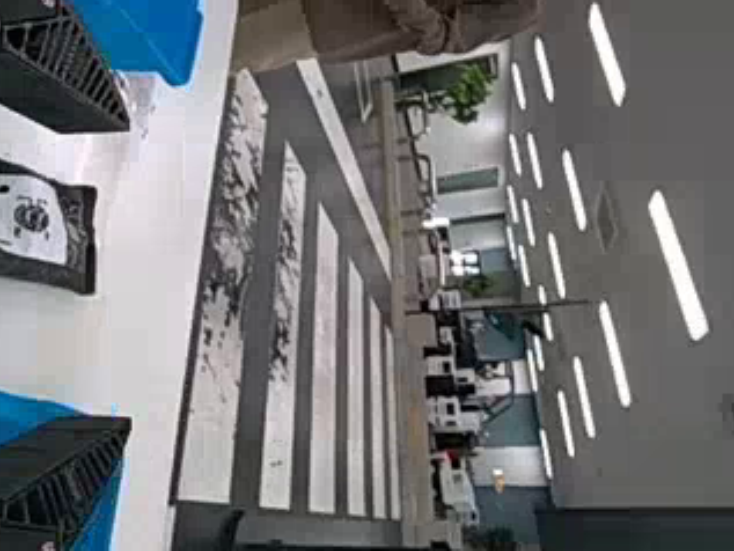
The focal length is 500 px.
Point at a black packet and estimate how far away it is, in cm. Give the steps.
Position in the image: (15, 221)
Endpoints: (9, 277), (29, 172)
Size in the image = sqrt((29 - 9)^2 + (277 - 172)^2) = 107 px
Actual size: about 7.1 cm
Depth = focal length * actual size / size in the image = 500 * 7.1 / 107 = 33.2 cm
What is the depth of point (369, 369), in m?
5.036
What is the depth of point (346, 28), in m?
1.406
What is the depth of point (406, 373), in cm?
627.2
